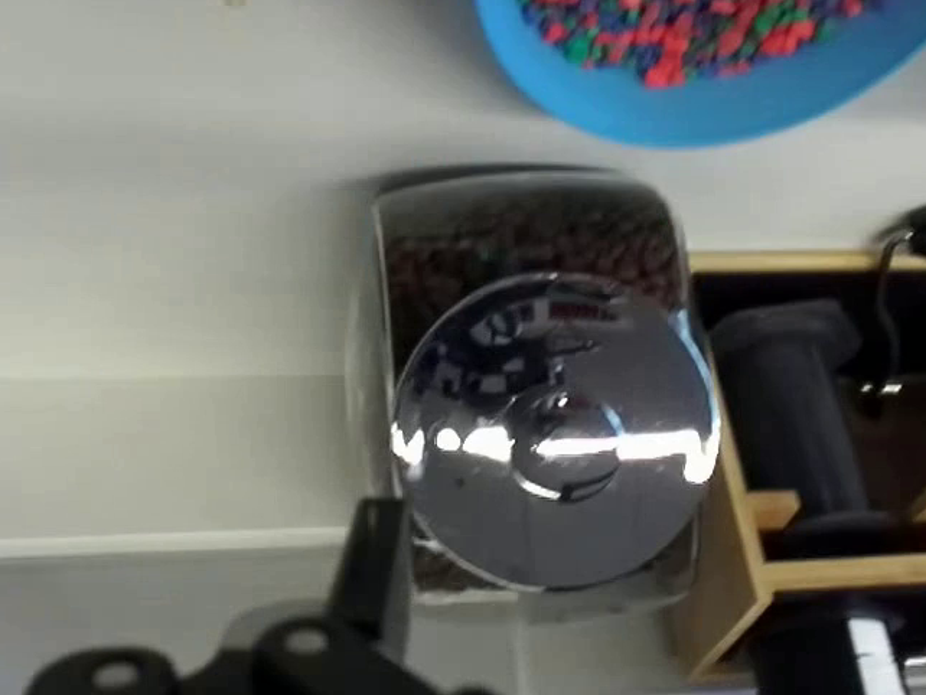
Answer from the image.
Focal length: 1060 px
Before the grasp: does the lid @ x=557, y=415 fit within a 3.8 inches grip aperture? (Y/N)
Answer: N
